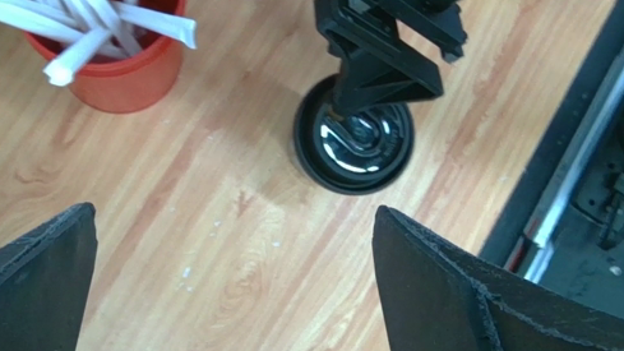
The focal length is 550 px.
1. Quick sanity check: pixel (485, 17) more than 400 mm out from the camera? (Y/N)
Y
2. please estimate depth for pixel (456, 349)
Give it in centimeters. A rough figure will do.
It's 10 cm away.
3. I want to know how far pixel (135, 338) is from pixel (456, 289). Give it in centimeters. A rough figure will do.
Best guess: 41 cm.
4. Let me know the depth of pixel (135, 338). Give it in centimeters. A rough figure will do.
Approximately 45 cm.
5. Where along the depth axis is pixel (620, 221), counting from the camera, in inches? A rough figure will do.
21 in or so.
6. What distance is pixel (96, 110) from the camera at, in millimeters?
Around 449 mm.
